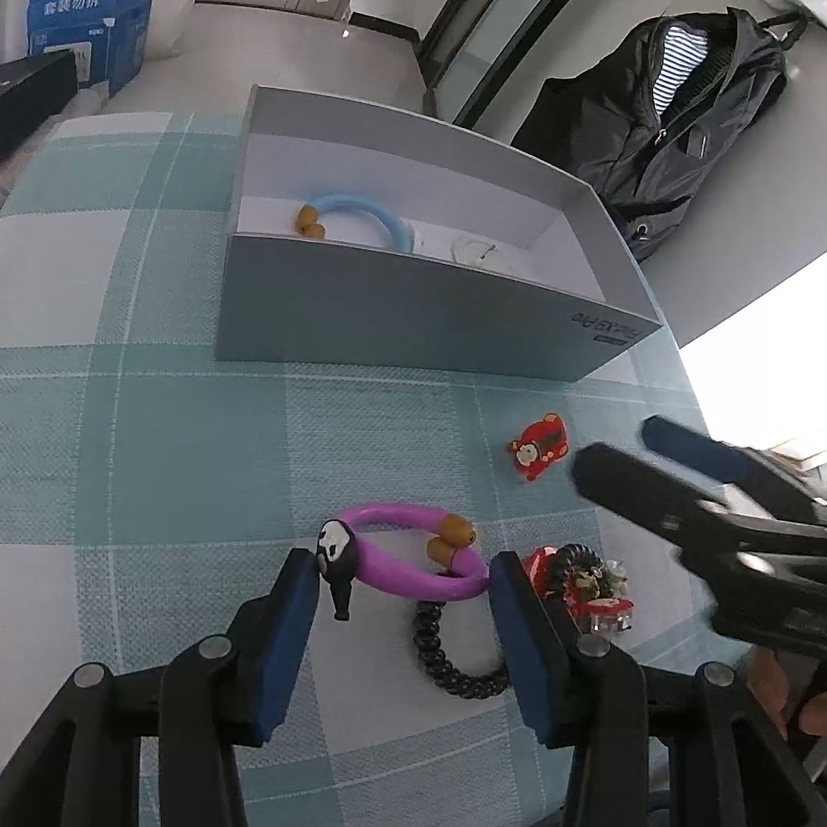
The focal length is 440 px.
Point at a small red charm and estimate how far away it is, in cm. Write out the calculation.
Pixel: (543, 441)
Edge pixels: (526, 427), (553, 462)
Apparent span = √((553 - 526)² + (462 - 427)²) = 44 px
Actual span ≈ 1.9 cm
Distance = focal length × actual span / apparent span = 440 × 1.9 / 44 = 19.0 cm
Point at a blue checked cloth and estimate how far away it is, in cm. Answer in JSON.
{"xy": [114, 486], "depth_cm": 11.8}
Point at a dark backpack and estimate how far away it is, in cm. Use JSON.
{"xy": [594, 124], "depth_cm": 34.4}
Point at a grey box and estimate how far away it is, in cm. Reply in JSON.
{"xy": [563, 302], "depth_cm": 14.3}
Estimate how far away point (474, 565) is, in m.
0.13
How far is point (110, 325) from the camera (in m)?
0.13
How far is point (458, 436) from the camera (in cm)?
17.8
